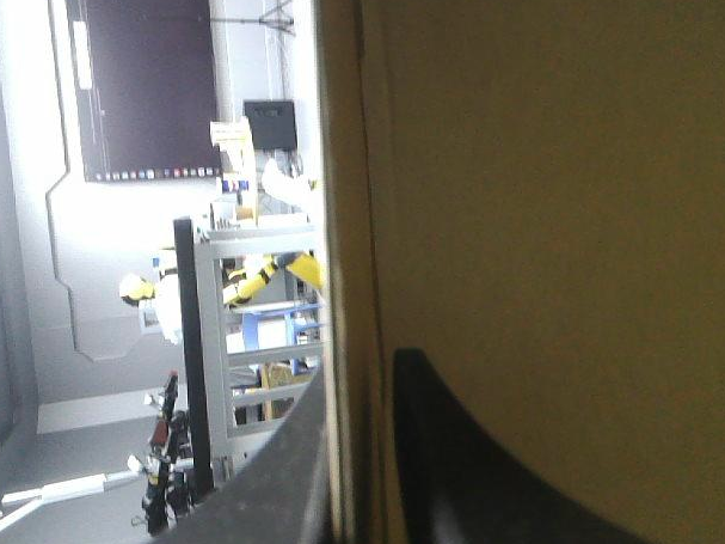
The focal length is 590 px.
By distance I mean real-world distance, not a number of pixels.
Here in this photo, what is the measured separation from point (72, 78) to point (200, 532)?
19.912ft

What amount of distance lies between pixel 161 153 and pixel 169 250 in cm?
326.7

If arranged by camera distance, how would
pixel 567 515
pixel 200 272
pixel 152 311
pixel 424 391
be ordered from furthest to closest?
pixel 152 311, pixel 200 272, pixel 424 391, pixel 567 515

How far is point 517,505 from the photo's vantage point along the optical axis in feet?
0.222

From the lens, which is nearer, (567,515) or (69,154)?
(567,515)

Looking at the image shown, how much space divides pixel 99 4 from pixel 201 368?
4855 mm

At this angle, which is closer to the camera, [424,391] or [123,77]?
[424,391]

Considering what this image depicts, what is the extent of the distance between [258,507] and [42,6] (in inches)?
244.51

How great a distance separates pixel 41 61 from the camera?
5.190 metres

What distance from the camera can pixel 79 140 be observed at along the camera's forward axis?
5.377m

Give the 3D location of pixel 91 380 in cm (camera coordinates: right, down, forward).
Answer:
(-263.0, 105.1, 585.7)

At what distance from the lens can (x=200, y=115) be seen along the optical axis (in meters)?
5.617

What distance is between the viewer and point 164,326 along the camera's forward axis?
95.42 inches

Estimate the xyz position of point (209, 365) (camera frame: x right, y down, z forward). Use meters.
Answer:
(-0.431, 0.262, 1.688)

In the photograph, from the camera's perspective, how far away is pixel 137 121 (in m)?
5.508

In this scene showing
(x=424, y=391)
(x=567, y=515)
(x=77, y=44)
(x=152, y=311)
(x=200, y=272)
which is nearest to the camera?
(x=567, y=515)

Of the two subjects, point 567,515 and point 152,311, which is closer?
point 567,515

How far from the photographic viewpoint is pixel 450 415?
9.1cm

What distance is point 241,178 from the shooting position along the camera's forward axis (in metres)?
3.497

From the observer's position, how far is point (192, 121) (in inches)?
220.97

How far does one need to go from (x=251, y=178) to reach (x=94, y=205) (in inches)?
109.60

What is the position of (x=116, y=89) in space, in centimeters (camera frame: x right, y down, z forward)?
(-226.7, -169.0, 541.5)

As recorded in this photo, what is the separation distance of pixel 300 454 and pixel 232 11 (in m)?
6.184
